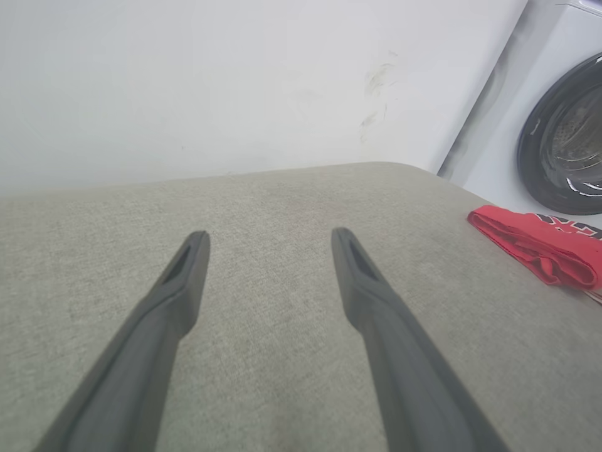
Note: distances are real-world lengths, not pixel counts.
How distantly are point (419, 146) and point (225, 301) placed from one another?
2.945 ft

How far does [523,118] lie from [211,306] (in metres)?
1.115

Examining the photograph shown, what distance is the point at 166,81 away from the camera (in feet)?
1.347

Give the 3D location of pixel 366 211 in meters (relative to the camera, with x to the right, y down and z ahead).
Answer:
(0.070, -0.016, 0.335)

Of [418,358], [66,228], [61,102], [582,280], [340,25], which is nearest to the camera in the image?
[418,358]

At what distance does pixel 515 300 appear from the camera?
269 millimetres

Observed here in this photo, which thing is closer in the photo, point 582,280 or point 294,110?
point 582,280

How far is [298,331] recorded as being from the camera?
0.602 ft

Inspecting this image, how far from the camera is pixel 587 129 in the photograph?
989 mm

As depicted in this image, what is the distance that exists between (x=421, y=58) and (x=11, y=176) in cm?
80.5

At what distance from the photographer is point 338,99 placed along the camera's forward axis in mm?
629

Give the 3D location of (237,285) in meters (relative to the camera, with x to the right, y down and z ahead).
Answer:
(-0.042, 0.039, 0.202)

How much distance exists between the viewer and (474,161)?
104.7 cm

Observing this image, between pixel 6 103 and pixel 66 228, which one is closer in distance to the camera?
pixel 66 228

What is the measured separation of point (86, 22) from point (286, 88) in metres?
0.307

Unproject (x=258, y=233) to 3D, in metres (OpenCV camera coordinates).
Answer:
(-0.036, 0.006, 0.256)

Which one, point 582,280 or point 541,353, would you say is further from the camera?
point 582,280

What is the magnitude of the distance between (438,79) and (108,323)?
89.9cm

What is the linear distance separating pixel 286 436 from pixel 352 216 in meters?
0.215

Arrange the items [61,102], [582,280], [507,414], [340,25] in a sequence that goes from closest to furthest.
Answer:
[507,414]
[582,280]
[61,102]
[340,25]

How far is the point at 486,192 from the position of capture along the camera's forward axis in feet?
3.557

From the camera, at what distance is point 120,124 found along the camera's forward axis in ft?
1.322

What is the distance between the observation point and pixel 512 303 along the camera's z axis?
26.2cm
